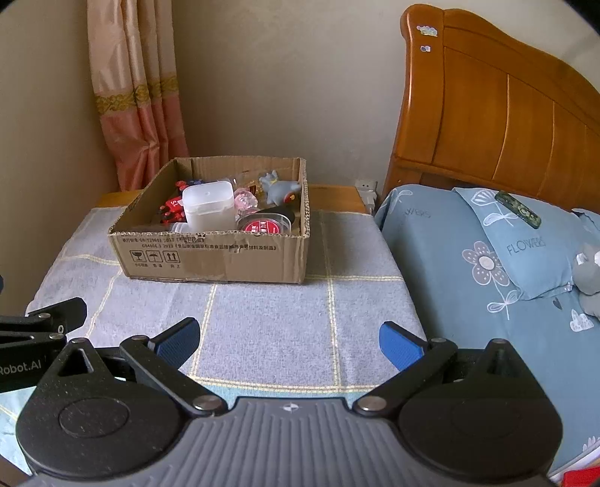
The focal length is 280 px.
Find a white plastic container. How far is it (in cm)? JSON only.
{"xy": [208, 206], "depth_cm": 32.7}
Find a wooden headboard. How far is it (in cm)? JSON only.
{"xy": [499, 112], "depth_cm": 61.9}
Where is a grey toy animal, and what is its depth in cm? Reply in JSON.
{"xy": [279, 189], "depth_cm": 43.6}
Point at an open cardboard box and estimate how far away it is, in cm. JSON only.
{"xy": [210, 259], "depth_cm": 32.2}
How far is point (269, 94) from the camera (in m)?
0.85
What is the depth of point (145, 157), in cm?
68.7
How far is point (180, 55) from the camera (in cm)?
74.0
